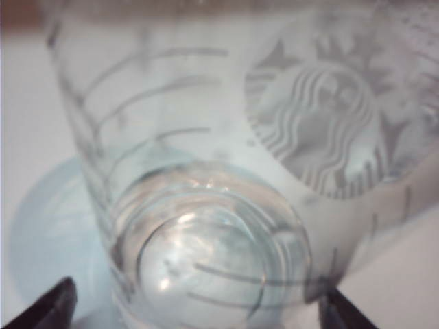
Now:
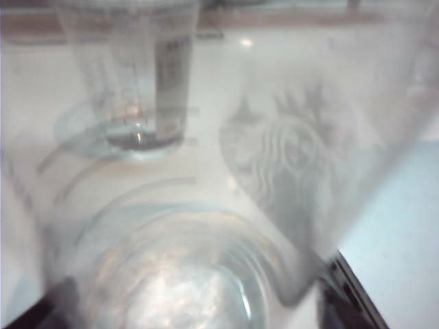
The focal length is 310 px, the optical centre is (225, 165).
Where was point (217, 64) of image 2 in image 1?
out of view
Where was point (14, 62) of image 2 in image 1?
out of view
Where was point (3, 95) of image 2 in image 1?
out of view
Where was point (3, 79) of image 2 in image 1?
out of view
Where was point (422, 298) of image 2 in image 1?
out of view
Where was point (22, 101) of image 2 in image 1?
out of view
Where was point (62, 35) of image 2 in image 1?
out of view
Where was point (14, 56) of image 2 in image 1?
out of view
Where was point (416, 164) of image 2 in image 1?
out of view
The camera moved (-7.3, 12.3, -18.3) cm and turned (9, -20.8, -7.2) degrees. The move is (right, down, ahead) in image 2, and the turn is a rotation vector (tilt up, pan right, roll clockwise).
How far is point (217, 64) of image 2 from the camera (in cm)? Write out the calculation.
Match in image 1: out of view, so can't triangulate
Estimated depth ~ 38.6 cm
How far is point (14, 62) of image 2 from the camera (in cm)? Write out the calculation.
Match in image 1: out of view, so can't triangulate
Estimated depth ~ 34.7 cm
